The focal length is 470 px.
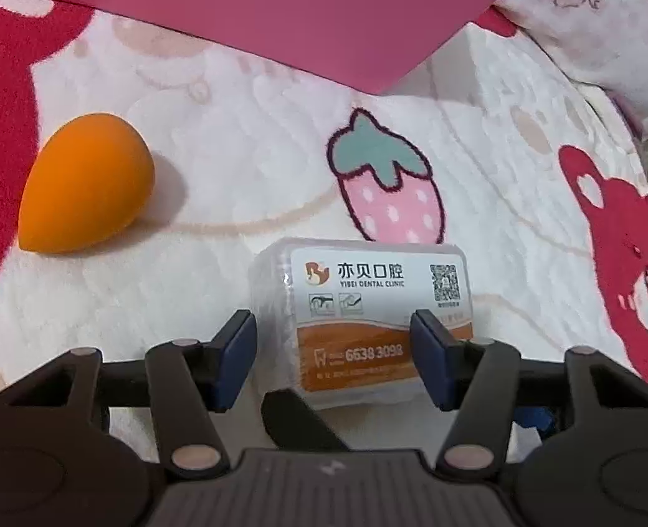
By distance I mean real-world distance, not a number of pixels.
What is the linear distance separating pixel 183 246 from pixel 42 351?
71 millimetres

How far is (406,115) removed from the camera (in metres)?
0.273

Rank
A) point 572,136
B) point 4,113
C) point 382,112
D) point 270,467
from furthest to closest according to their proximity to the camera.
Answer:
point 572,136, point 382,112, point 4,113, point 270,467

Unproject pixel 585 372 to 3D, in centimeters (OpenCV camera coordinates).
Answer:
(5.7, 2.5, 8.9)

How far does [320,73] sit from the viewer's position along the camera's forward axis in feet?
0.812

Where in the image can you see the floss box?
[362,322]

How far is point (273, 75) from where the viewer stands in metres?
0.233

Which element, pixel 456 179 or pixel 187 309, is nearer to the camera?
pixel 187 309

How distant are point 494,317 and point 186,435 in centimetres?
21.7

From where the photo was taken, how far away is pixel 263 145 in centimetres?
21.7

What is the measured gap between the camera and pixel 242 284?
0.628ft

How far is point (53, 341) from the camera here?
0.475 ft

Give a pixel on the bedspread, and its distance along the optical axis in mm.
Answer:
(225, 179), 201 mm

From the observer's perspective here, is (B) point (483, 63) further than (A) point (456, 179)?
Yes

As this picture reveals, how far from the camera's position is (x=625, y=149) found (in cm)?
44.9

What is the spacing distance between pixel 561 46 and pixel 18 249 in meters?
0.504

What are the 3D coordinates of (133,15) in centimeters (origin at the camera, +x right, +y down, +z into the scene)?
(-9.6, -12.1, 19.4)

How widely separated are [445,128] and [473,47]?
11.2 cm

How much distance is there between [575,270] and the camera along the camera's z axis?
1.036 ft
